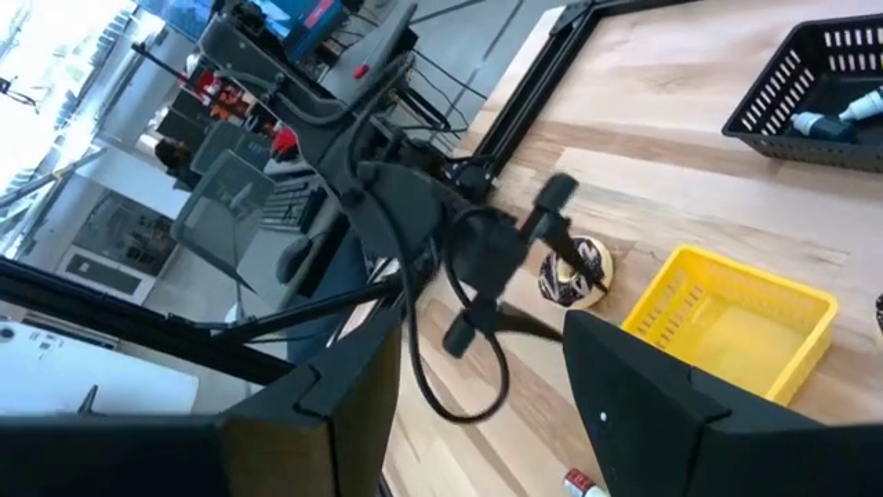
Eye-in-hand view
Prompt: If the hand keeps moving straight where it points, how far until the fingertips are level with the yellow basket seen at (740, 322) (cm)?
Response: 21.4

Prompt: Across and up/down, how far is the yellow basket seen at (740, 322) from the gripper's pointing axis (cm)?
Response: 22.5 to the right, then 12.1 down

